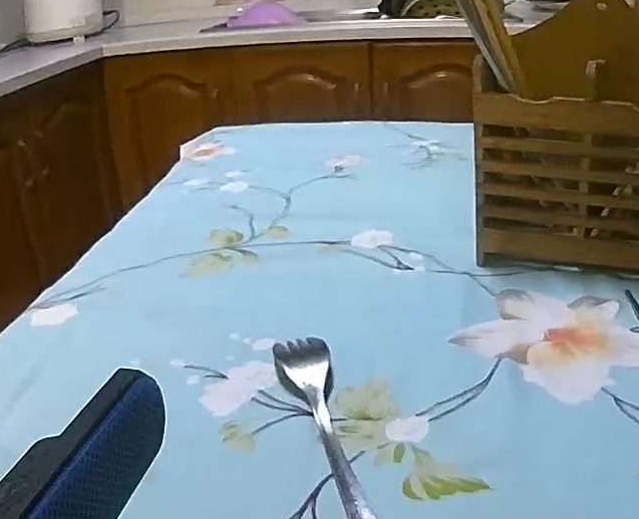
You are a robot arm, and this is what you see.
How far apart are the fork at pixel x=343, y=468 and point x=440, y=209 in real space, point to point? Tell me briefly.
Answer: Somewhere around 11.2 inches.
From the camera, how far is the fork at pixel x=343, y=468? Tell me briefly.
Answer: 9.9 inches.
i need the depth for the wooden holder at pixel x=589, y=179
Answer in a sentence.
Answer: The wooden holder at pixel x=589, y=179 sits about 13.7 inches away.
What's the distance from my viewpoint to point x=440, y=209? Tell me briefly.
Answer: 19.2 inches from the camera.
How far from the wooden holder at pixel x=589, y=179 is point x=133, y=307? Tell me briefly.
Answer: About 11.6 inches, straight-line.
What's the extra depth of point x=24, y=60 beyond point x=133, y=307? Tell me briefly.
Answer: About 39.2 inches.
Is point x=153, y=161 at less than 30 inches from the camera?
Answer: no
